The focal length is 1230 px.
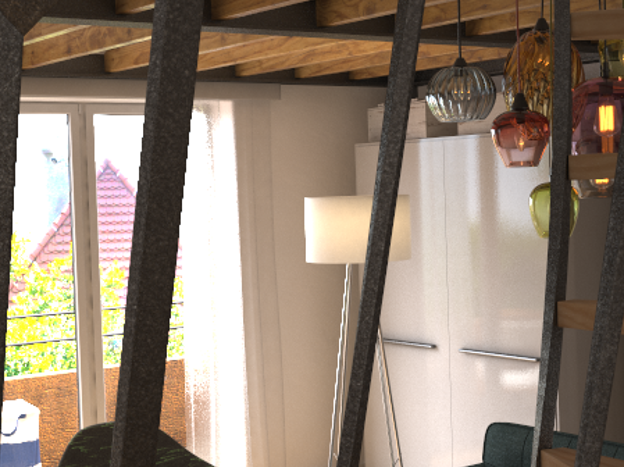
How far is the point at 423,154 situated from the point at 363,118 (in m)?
0.88

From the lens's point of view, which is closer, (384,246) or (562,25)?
(384,246)

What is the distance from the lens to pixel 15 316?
6332 mm

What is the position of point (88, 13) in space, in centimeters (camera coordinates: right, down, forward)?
(-76, -75, 420)

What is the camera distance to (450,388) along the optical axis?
256 inches

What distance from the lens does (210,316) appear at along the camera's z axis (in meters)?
6.65

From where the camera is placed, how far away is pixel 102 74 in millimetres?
6222

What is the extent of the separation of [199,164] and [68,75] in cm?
92

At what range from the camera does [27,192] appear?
636 cm

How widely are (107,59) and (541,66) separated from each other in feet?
11.2

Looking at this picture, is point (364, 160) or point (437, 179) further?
point (364, 160)

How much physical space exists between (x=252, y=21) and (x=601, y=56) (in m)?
1.73

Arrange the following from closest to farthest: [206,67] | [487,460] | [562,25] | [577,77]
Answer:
[562,25] < [577,77] < [487,460] < [206,67]

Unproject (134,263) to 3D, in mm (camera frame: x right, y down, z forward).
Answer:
(-153, 26, 1058)

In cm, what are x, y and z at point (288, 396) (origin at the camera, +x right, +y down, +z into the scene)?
(-14, 94, 707)

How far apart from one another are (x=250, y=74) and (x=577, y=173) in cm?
478

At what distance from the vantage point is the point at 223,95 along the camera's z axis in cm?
668

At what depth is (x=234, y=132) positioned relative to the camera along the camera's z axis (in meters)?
6.78

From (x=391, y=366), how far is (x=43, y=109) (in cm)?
236

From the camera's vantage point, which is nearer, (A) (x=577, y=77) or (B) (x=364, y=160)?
(A) (x=577, y=77)

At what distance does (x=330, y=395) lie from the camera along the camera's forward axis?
7.24 metres

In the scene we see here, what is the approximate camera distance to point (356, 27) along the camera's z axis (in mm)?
4882

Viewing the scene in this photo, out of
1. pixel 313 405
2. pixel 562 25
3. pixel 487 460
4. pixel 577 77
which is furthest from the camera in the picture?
pixel 313 405
